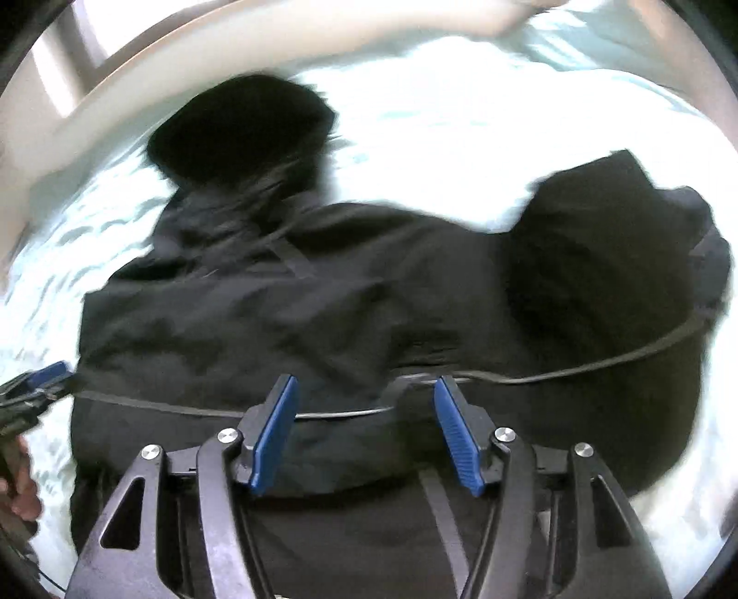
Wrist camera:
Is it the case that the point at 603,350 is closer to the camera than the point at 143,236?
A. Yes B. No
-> A
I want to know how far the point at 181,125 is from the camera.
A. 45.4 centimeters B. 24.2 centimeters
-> B
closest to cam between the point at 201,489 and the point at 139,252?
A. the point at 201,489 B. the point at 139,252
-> A
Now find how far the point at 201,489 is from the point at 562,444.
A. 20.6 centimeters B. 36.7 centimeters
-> A
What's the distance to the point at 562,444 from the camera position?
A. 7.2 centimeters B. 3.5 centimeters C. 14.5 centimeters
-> C
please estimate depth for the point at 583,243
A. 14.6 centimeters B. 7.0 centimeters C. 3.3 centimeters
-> A
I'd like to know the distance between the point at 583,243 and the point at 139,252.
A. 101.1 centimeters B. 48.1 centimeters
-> B
